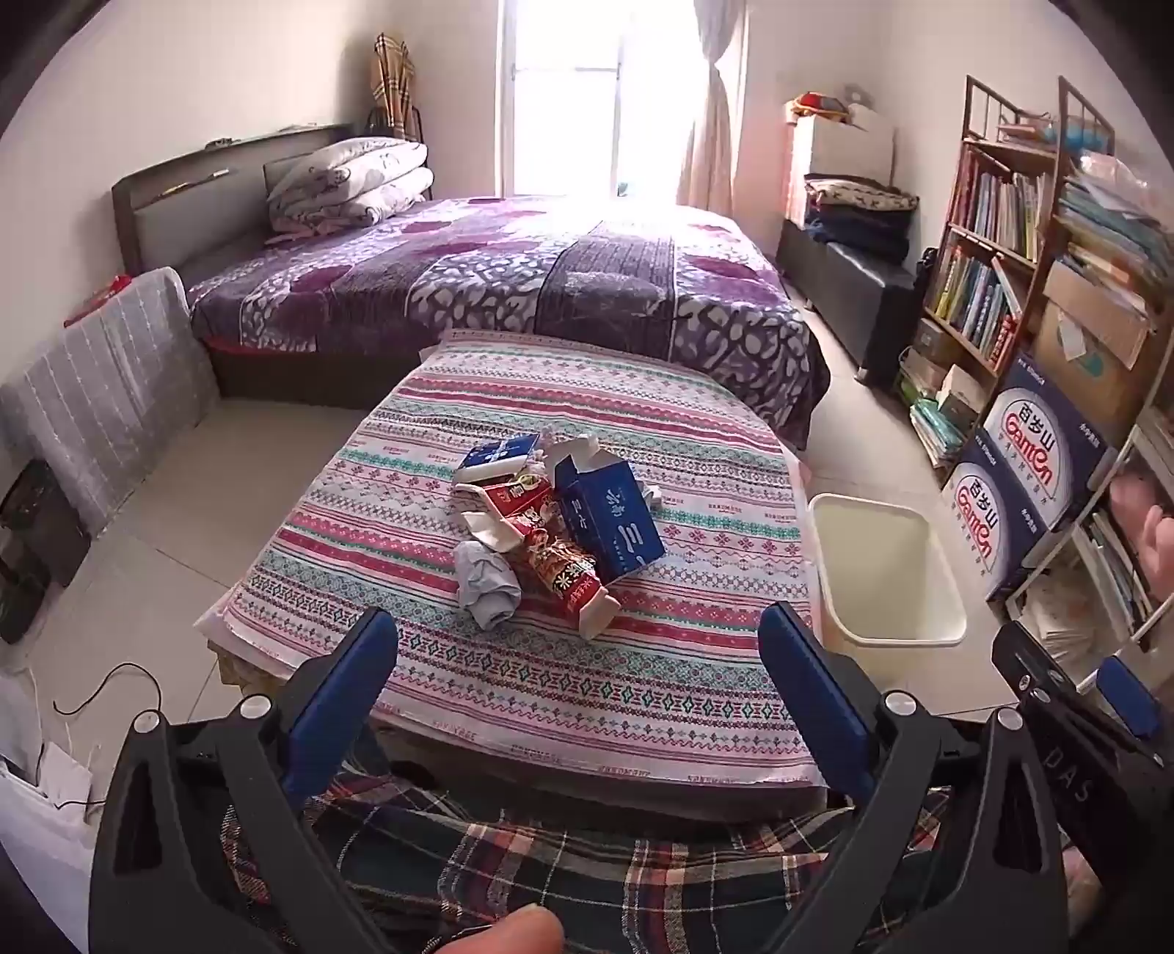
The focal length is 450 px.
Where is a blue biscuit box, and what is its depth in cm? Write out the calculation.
Pixel: (605, 511)
Edge pixels: (587, 469), (630, 572)
Size in pixels = sqrt((630 - 587)**2 + (572 - 469)**2) = 112 px
Physical size ~ 10.6 cm
Depth = focal length * physical size / size in pixels = 450 * 10.6 / 112 = 42.6 cm
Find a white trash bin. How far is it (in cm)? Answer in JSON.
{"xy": [890, 601], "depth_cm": 56.3}
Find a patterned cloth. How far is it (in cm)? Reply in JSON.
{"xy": [670, 697], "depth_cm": 35.0}
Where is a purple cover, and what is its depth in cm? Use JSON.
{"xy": [670, 282], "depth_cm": 85.2}
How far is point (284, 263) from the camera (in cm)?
113.0
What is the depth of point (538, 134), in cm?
218.2
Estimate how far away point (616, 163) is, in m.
2.234
